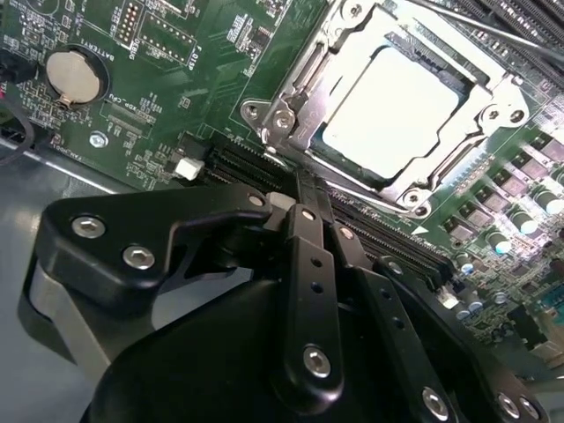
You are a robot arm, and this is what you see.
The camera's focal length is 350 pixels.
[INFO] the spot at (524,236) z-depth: 18 centimetres
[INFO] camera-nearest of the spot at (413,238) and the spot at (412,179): the spot at (412,179)
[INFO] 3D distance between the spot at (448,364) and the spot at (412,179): 8 centimetres
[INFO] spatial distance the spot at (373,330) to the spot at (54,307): 7 centimetres
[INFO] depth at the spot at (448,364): 9 centimetres
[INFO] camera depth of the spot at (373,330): 8 centimetres
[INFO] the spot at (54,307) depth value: 7 centimetres
